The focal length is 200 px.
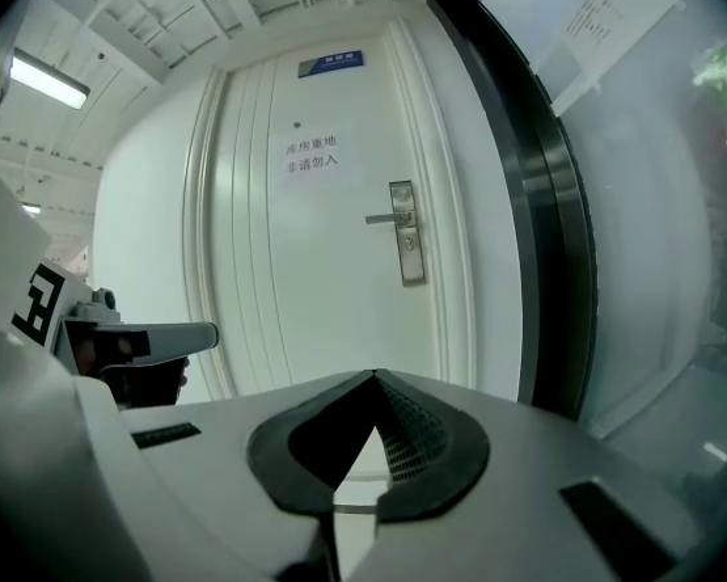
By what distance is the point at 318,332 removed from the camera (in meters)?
0.648

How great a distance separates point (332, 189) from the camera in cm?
59.3

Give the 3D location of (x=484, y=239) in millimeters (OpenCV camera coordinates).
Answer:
(364, -152, 527)

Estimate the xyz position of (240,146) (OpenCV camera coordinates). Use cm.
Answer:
(-50.7, -57.0, 61.1)

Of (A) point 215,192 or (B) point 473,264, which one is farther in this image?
(A) point 215,192

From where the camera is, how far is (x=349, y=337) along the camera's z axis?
2.093ft

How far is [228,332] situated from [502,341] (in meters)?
0.977

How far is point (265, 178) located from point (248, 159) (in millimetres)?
136

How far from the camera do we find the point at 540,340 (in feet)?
1.562

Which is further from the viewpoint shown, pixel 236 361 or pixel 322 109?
pixel 236 361

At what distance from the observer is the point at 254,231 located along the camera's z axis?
2.092ft

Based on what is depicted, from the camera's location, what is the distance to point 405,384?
96 mm

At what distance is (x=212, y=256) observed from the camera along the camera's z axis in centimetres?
66.9

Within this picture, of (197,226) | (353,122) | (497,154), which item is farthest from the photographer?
(197,226)

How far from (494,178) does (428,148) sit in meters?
0.234

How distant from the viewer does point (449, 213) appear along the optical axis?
51.9cm

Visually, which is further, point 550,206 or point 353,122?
point 353,122

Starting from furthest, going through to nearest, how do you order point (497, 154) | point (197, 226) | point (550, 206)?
1. point (197, 226)
2. point (497, 154)
3. point (550, 206)

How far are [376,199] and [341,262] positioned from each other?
0.749ft

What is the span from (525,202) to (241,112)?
1.158m

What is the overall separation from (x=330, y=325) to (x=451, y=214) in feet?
1.664

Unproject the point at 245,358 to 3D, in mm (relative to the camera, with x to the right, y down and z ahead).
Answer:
(-453, 265, 697)

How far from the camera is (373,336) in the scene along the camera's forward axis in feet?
2.060
